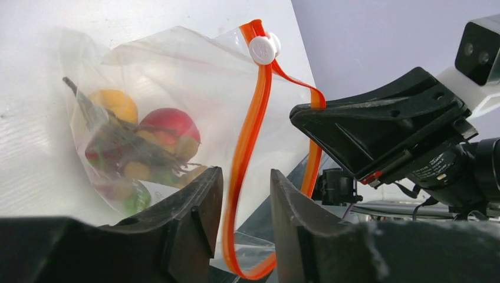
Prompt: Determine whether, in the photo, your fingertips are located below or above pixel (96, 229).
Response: Above

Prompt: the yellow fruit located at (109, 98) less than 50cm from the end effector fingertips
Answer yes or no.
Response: Yes

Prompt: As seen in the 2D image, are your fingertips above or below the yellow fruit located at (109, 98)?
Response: Below

